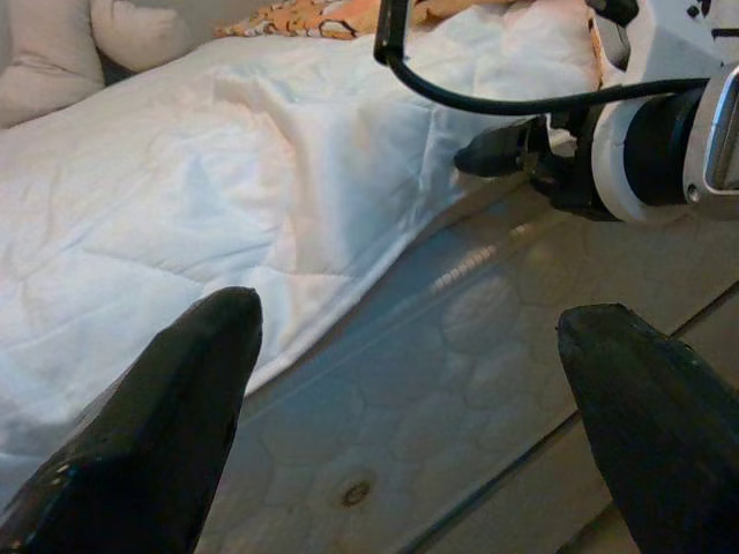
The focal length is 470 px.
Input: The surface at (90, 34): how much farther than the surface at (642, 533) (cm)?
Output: ~98.8 cm
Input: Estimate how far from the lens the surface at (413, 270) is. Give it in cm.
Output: ~29.8 cm
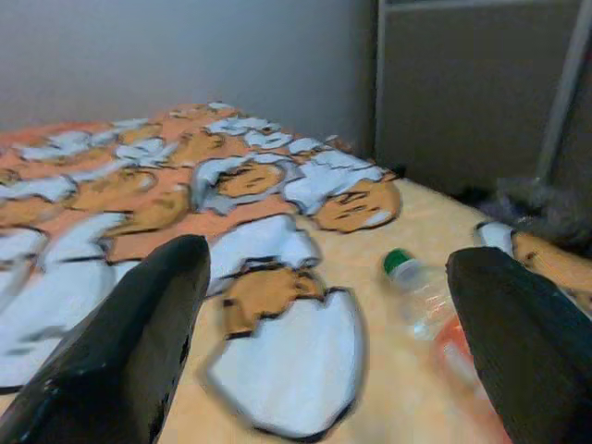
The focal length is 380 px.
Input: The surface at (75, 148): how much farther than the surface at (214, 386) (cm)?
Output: ~55.4 cm
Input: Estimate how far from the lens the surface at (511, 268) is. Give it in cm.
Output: ~8.1 cm
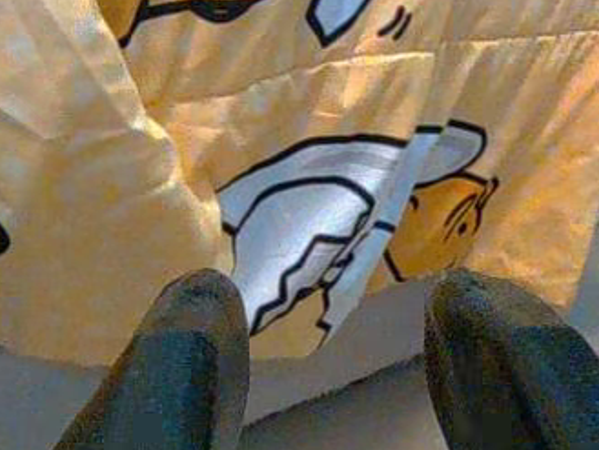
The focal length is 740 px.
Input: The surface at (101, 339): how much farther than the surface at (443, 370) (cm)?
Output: ~32.0 cm
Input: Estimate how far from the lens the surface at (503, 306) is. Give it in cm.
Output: ~8.3 cm
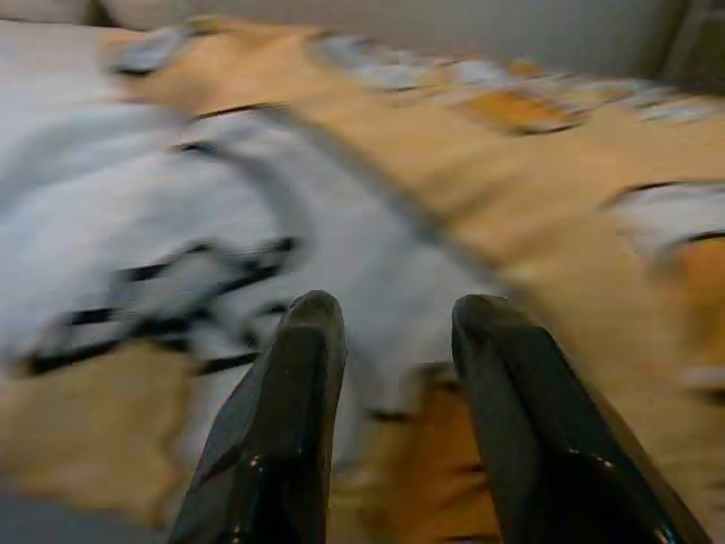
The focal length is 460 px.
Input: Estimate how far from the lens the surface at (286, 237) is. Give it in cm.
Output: ~21.9 cm
